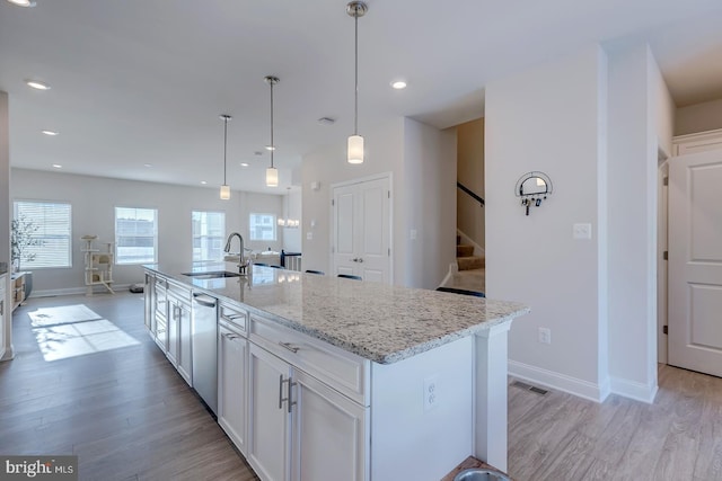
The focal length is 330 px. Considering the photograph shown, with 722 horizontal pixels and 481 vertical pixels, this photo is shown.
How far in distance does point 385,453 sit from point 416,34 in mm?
2492

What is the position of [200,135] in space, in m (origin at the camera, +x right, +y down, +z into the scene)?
(-2.21, -1.44, 4.59)

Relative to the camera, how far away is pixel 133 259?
8094 mm

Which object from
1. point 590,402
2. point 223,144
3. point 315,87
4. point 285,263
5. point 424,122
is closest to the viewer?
point 590,402

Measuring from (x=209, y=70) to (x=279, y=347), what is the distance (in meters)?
2.54

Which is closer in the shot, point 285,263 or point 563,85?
point 563,85

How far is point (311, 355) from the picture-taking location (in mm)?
1221

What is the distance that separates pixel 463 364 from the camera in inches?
51.3

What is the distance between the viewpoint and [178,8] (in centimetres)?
206

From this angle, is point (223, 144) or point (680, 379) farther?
point (223, 144)

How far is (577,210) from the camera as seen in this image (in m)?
2.58

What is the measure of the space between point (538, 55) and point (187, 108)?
135 inches

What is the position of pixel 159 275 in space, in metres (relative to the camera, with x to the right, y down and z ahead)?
(-1.91, 0.33, 3.16)

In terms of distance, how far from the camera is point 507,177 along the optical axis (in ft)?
9.73

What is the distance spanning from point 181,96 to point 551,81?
339 cm

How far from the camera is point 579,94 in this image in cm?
256

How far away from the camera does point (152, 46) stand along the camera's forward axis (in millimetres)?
2465

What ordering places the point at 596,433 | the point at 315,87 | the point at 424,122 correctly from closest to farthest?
1. the point at 596,433
2. the point at 315,87
3. the point at 424,122

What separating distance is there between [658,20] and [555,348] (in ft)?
7.91

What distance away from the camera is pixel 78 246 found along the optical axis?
24.1ft

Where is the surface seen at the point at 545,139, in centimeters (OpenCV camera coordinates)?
(151, -83, 273)

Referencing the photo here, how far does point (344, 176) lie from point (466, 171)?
2.35 meters

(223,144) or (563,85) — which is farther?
(223,144)
